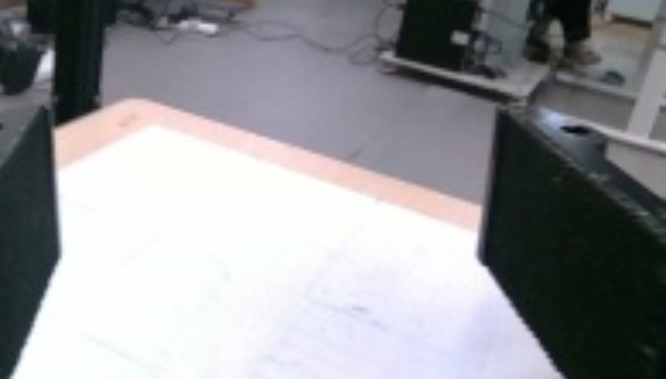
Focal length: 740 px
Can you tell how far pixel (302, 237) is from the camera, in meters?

0.63

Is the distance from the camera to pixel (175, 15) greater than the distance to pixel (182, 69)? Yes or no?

yes

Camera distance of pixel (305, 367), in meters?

0.48

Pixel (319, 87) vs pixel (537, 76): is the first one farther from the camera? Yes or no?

no

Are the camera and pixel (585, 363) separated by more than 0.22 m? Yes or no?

no

